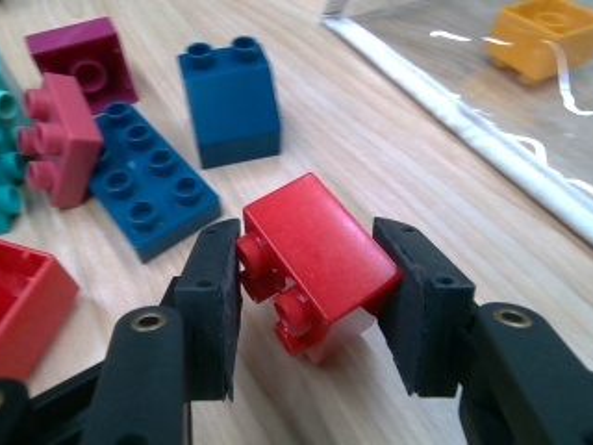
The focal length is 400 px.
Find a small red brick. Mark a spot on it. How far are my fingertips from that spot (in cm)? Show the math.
Where the fingertips would meet: at (305, 246), depth ≈ 11.2 cm
Small red brick: at (317, 251), depth ≈ 7.7 cm
Ahead = object depth - fingertip depth = 7.7 - 11.2 = -3.5 cm
Right of the fingertips ≈ 0.0 cm
Down from the fingertips ≈ -0.1 cm
Distance = sqrt(ahead^2 + right^2 + down^2) = sqrt((-3.5)^2 + 0.0^2 + (-0.1)^2) = 3.5 cm
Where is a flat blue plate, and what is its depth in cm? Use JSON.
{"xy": [145, 182], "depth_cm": 13.6}
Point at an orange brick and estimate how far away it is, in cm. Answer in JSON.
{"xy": [551, 32], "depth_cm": 16.7}
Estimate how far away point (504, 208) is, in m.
0.143
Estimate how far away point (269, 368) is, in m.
0.110
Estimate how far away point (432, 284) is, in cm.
6.7
